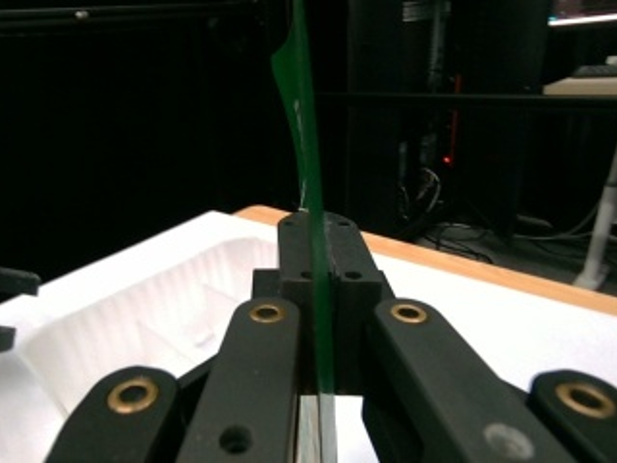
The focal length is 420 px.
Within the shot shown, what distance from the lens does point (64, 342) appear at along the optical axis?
32.6 cm

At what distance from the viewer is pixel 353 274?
0.280ft

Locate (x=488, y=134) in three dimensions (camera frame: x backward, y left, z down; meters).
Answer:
(-1.779, -0.737, -0.401)

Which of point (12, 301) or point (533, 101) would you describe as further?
point (533, 101)

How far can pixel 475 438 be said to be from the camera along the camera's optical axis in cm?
4.8

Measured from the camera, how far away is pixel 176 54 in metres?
1.267

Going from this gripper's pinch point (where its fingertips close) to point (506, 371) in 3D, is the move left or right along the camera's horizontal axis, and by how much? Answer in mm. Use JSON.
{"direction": "right", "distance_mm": 166}

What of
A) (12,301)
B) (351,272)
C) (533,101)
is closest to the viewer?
(351,272)

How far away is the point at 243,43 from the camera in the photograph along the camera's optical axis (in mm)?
1444

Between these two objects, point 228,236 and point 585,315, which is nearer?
point 585,315

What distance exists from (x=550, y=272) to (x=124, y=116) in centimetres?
160.2

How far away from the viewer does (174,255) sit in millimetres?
624

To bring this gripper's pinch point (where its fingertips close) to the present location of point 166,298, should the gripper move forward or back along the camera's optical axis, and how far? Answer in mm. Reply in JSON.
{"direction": "forward", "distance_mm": 276}

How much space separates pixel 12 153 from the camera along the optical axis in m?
0.996

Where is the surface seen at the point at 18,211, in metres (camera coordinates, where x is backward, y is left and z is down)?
(-1.032, 0.756, -0.053)

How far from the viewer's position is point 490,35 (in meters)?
1.732

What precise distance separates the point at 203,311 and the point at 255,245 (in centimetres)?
8.5

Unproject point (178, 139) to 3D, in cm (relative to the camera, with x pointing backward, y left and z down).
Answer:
(-133.9, 42.6, -29.9)

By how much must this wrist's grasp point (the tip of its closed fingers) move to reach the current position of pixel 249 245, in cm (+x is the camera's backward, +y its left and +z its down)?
(-32.1, 6.2, 0.9)

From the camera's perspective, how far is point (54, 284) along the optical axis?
564 millimetres

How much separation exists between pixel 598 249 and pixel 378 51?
1000mm

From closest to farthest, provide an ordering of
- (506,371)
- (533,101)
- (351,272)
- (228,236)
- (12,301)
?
1. (351,272)
2. (506,371)
3. (12,301)
4. (228,236)
5. (533,101)

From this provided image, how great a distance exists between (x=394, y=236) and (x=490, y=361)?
1.439 metres

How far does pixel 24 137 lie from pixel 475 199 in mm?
1734

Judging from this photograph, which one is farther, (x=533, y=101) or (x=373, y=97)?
(x=373, y=97)

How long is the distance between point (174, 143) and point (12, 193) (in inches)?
19.35

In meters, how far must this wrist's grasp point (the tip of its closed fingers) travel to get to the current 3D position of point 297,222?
0.011
